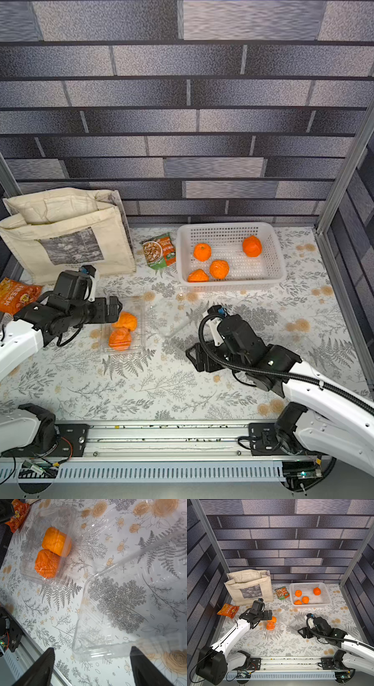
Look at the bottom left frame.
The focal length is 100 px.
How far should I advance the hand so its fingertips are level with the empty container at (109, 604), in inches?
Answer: 4.6 inches
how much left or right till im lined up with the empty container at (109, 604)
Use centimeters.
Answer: right: 3.7 centimeters
